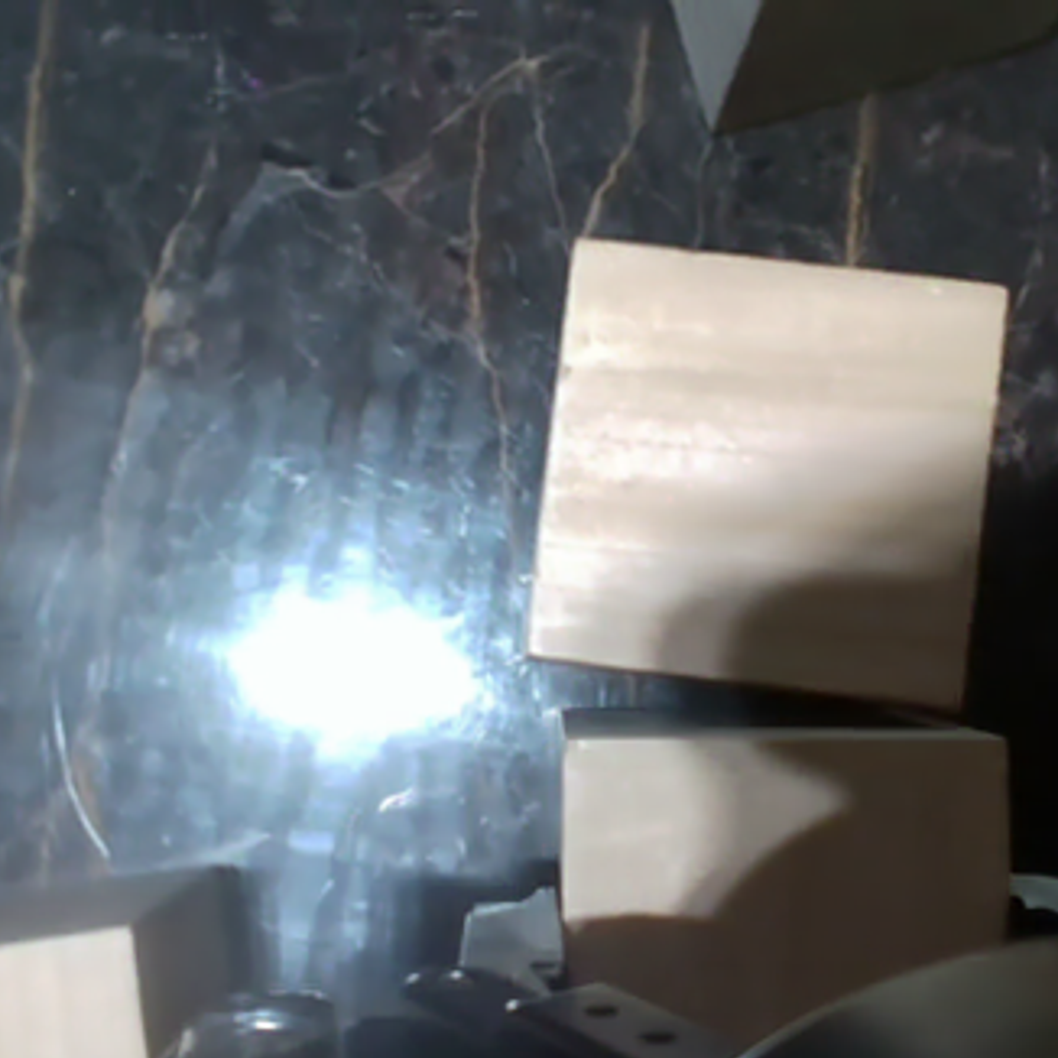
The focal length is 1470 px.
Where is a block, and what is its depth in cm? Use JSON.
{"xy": [774, 387], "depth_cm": 20.3}
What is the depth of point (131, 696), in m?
0.257
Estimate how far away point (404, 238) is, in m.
0.262
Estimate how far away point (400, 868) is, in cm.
25.6
